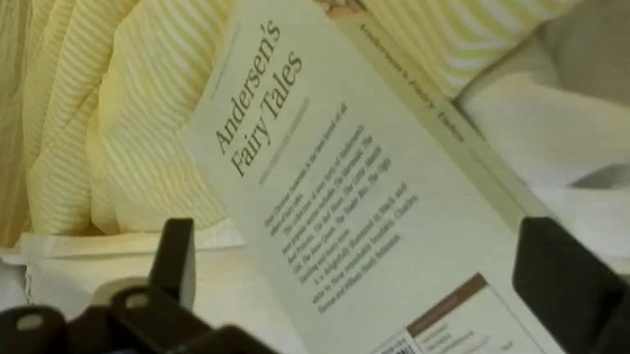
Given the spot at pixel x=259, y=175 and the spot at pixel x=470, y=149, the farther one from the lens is the spot at pixel x=259, y=175.
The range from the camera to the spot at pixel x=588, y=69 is 8 inches.
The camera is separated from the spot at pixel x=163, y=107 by 14 inches.
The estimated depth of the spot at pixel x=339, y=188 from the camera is 9 inches.
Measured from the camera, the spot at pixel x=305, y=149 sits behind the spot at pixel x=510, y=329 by 2 inches.
